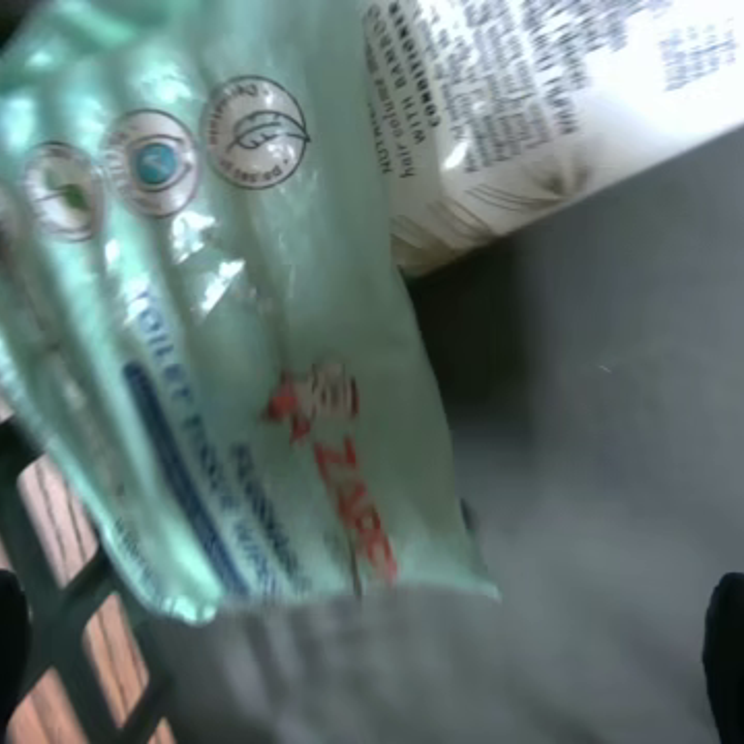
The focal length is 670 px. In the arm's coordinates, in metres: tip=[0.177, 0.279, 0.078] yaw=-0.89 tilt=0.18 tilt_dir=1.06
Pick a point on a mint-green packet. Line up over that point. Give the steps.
Mint-green packet: pixel (133, 162)
Going straight down, the gripper lands at: (359, 538)
Gap right in the picture ≈ -0.033 m
Gap up in the picture ≈ 0.061 m
Picture right, in the arm's axes = (cos(yaw), sin(yaw)) = (cos(-0.89), sin(-0.89)) = (0.629, -0.777)
Picture up, in the arm's axes = (-sin(yaw), cos(yaw)) = (0.777, 0.629)
Move = gap right × picture right + gap up × picture up = -0.033 × (0.629, -0.777) + 0.061 × (0.777, 0.629) = (0.027, 0.064) m
Target = tip + move = (0.177, 0.279) + (0.027, 0.064) = (0.204, 0.343) m
Length of the move = √(0.027² + 0.064²) = 0.069 m
Lined up before moving (within 0.02 m)? 0.069 ≥ 0.02, so no
